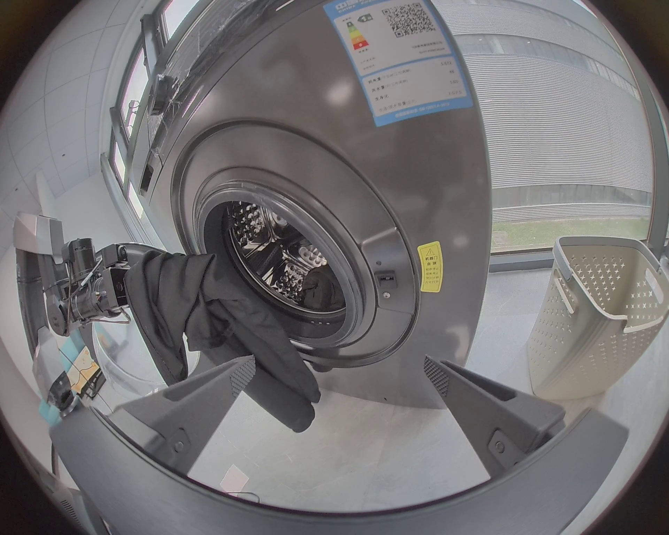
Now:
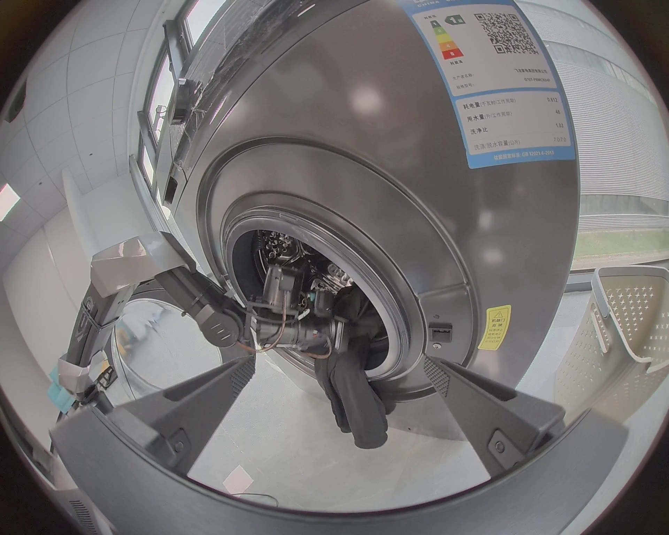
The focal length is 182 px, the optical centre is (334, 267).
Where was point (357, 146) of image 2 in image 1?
[296, 122]
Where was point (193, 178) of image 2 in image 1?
[168, 163]
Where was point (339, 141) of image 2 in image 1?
[284, 119]
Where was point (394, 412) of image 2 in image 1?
[369, 381]
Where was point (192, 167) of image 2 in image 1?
[167, 154]
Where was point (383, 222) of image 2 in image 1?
[321, 180]
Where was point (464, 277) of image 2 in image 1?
[393, 221]
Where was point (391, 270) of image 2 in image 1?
[334, 223]
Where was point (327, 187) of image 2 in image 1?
[278, 157]
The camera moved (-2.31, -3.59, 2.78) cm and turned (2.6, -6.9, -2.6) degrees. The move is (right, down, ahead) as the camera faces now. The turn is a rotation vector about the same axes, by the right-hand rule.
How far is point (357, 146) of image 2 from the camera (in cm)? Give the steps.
In image 1: (296, 122)
Lens distortion: too large to triangulate
Estimated depth ≈ 9.4 cm
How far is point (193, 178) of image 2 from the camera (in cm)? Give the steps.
In image 1: (168, 163)
Lens distortion: too large to triangulate
Estimated depth ≈ 19.1 cm
